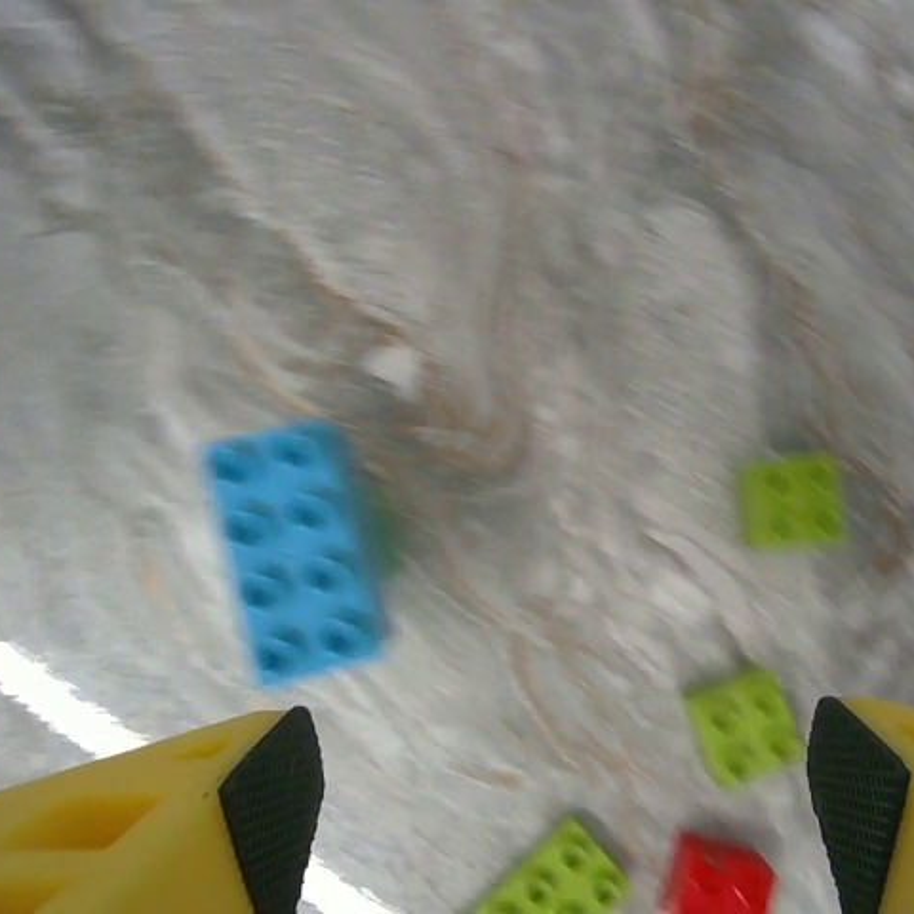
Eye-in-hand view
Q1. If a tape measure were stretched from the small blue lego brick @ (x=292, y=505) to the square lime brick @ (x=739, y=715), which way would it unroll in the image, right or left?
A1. right

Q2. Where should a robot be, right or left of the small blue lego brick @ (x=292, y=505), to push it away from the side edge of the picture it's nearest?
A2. left

